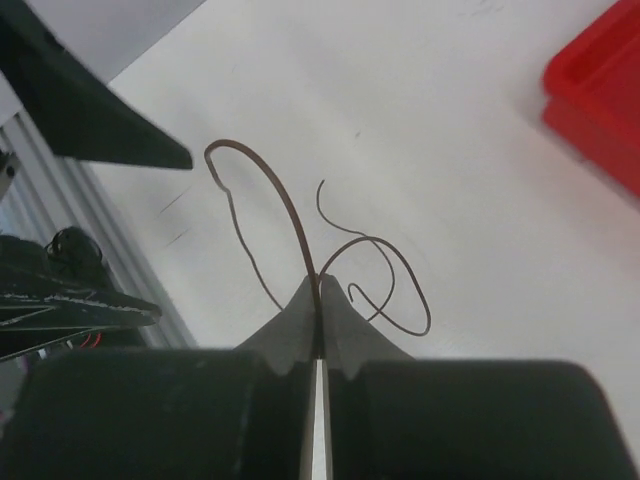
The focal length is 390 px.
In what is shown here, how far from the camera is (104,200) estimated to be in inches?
18.64

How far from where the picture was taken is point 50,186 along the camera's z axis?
499 mm

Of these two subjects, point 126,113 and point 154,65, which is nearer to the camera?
point 126,113

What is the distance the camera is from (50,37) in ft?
0.572

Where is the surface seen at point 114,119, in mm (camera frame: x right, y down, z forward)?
(-106, -61, 195)

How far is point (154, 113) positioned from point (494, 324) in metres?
0.460

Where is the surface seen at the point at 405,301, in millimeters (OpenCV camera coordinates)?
(81, 60, 383)

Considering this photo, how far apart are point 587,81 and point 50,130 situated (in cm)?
46.2

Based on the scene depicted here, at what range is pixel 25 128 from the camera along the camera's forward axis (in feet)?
1.751

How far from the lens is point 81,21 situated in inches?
20.32

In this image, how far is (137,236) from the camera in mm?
452

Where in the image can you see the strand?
[289,205]

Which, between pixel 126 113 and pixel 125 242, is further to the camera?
pixel 125 242

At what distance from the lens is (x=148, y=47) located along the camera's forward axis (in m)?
0.519

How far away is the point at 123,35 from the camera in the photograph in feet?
1.846

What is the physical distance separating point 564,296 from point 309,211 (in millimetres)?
262

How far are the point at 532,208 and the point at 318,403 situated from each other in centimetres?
36.8

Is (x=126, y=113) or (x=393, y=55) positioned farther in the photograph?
(x=393, y=55)
